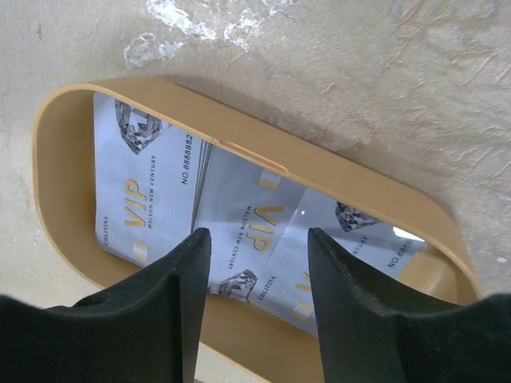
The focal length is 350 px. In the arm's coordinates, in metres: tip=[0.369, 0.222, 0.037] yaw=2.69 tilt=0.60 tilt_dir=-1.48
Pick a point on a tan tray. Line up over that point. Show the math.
Tan tray: at (261, 343)
Where the gripper would land: (265, 225)
Gap right in the image ≈ 0.002 m
Gap up in the image ≈ -0.060 m
Image right, in the arm's axes = (cos(yaw), sin(yaw)) = (cos(2.69), sin(2.69)) = (-0.900, 0.436)
Image up, in the arm's axes = (-sin(yaw), cos(yaw)) = (-0.436, -0.900)
Move = gap right × image right + gap up × image up = 0.002 × (-0.900, 0.436) + (-0.060) × (-0.436, -0.900) = (0.024, 0.055) m
Target = tip + move = (0.369, 0.222) + (0.024, 0.055) = (0.393, 0.277) m
Length of the move = √(0.024² + 0.055²) = 0.060 m
Lined up already (within 0.02 m)? 0.060 ≥ 0.02, so no
